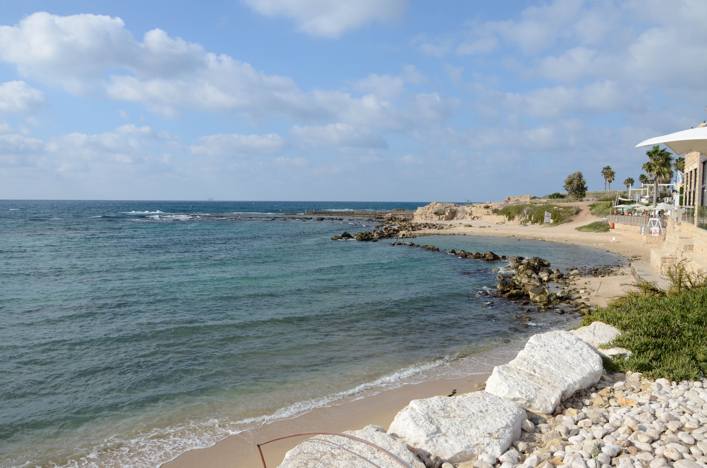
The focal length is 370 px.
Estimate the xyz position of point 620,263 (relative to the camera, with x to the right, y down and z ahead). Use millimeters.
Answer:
(17963, 1996, 25109)

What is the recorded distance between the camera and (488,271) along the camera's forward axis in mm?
25016

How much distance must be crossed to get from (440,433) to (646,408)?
329 cm

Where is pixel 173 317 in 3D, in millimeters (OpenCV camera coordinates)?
(-6854, 3179, 14227)

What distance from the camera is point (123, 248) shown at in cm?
3472

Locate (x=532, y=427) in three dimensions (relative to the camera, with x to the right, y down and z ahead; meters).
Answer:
(2.71, 2.94, 5.66)

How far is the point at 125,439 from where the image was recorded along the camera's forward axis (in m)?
7.00

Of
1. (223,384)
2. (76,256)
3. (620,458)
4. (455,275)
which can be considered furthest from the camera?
(76,256)

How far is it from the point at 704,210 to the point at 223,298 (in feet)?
67.4

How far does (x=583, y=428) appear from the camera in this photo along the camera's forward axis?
5520mm

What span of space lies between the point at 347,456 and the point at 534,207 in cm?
5699

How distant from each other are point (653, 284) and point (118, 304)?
2017 centimetres

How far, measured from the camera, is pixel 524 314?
15.4 m

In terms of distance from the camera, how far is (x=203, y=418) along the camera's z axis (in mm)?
7621

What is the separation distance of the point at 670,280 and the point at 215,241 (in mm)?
38438

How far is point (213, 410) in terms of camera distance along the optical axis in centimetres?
790

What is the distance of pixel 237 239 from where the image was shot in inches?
1737

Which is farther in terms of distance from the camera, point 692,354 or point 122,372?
point 122,372

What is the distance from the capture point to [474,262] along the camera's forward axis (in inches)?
1135

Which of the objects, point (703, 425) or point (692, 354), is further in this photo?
point (692, 354)

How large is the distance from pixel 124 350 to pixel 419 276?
16.4 m

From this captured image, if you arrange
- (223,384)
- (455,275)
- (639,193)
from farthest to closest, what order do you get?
1. (639,193)
2. (455,275)
3. (223,384)

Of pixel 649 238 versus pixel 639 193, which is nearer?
pixel 649 238
